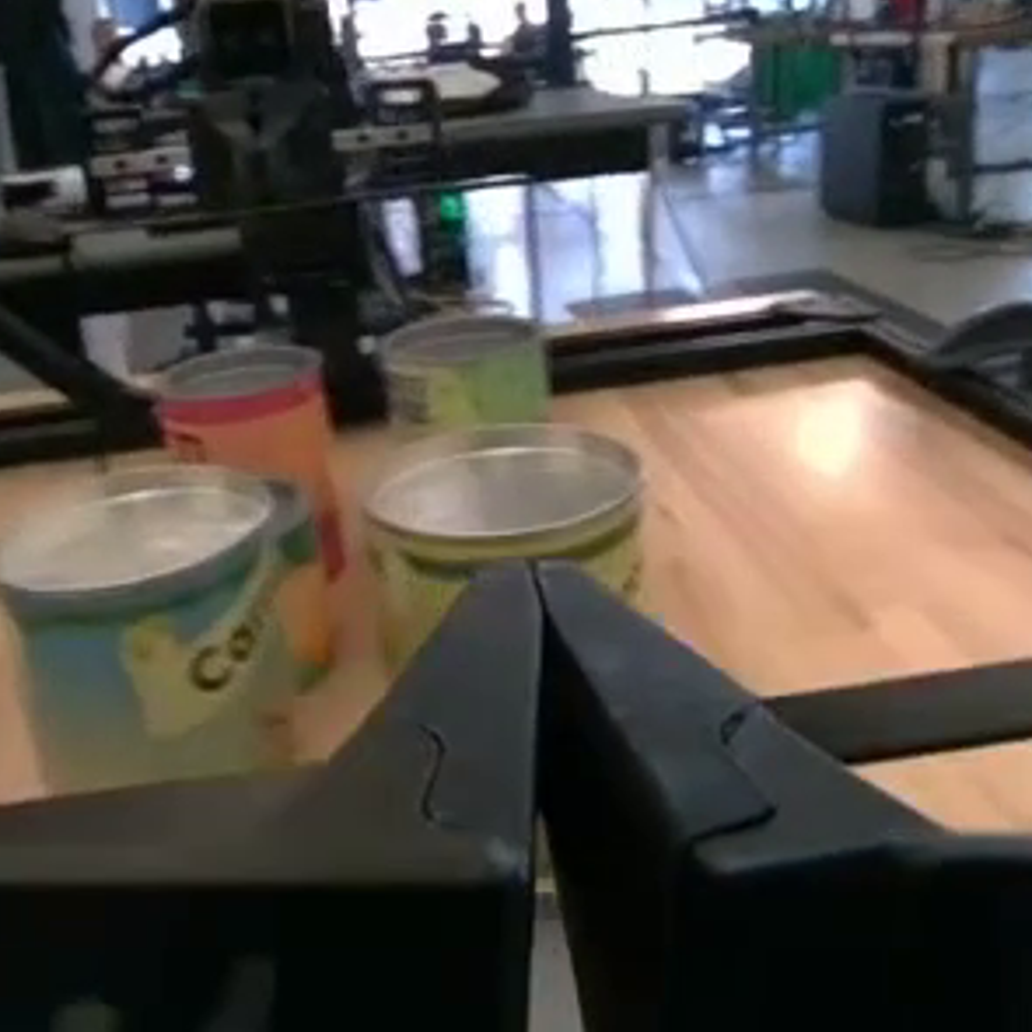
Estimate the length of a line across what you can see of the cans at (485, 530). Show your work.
Real size: about 6.4 cm
Opposite edges: (376, 561), (642, 487)
Apparent size = sqrt((642 - 376)^2 + (561 - 487)^2) = 276 px
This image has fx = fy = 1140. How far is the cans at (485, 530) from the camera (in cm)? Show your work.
Depth = focal length * real size / apparent size = 1140 * 6.4 / 276 = 26.4 cm
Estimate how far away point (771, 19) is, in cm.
494.7
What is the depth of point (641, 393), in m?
0.762
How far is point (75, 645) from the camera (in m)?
0.244
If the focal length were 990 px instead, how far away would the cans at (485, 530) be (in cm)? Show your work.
Depth = focal length * real size / apparent size = 990 * 6.4 / 276 = 23.0 cm
